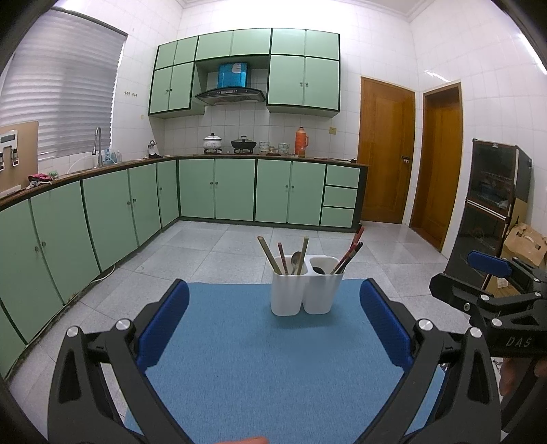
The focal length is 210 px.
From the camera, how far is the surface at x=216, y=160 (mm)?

2177 mm

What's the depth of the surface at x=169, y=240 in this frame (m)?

1.90 m

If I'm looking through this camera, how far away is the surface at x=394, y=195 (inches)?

107 in

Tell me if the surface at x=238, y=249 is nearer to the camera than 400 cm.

yes

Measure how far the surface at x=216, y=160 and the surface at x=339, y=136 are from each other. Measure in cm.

159 cm

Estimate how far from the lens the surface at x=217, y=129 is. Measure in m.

2.55 m

